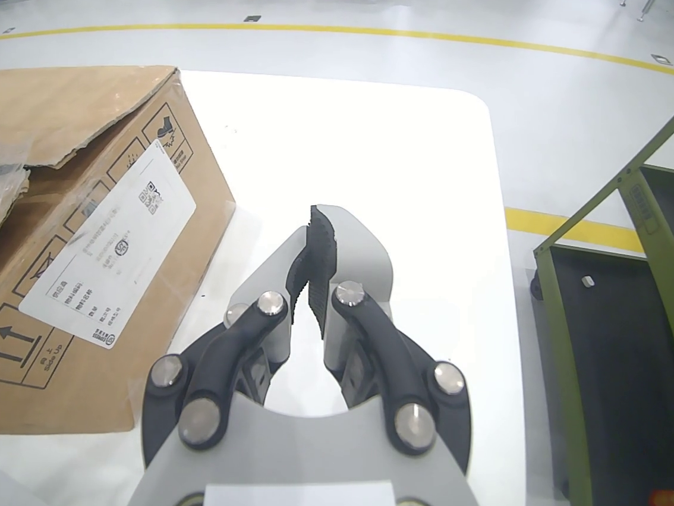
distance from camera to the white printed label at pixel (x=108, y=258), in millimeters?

176 millimeters

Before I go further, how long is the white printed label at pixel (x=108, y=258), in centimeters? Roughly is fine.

13 centimeters

